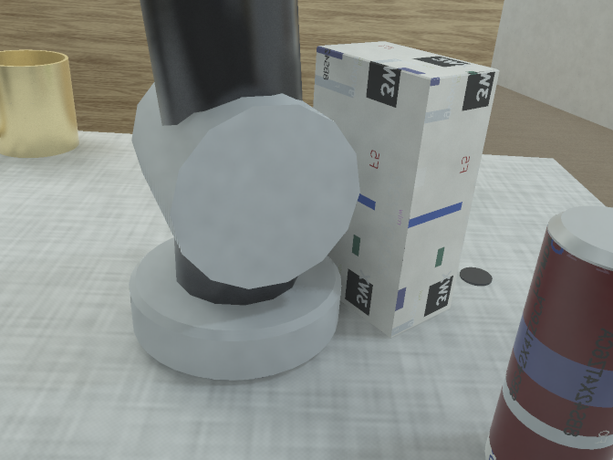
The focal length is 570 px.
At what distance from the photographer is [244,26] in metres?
0.258

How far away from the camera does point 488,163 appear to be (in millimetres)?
670

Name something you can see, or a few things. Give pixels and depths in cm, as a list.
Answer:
- mug (23, 103): 57.6 cm
- coin (475, 277): 43.5 cm
- can (588, 334): 21.1 cm
- box (405, 172): 31.9 cm

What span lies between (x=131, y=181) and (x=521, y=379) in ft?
1.414

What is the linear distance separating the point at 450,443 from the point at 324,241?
123 millimetres

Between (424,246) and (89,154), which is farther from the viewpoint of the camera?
(89,154)

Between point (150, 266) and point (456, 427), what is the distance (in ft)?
0.671

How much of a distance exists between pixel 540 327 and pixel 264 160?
0.470ft

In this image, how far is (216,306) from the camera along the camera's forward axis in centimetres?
32.7

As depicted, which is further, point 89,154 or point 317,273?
point 89,154

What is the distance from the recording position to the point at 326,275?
0.363 meters

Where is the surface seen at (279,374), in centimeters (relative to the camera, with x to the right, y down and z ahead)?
(-1.5, 8.4, 33.0)

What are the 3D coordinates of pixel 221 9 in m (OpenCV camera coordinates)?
(-0.037, -0.097, 0.252)

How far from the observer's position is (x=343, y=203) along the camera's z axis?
0.999 ft

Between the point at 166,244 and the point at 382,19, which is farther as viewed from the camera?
the point at 382,19

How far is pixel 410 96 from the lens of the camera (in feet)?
0.990

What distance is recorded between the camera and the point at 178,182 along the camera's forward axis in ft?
0.857

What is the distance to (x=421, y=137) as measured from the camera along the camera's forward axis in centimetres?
30.3
